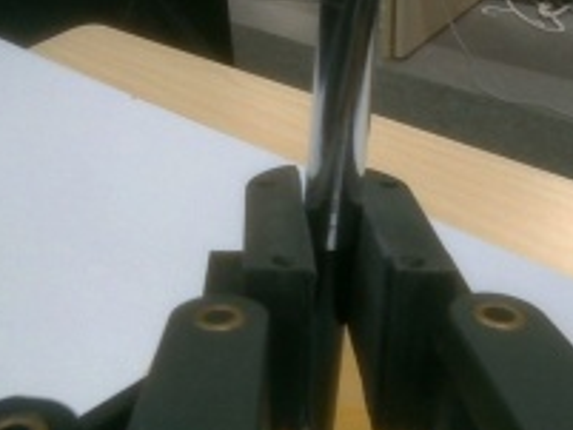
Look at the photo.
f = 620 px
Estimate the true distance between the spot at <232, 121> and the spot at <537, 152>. roughly 1.255m
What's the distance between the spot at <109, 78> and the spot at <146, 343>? roughly 0.292m
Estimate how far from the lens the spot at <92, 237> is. roughly 0.332m
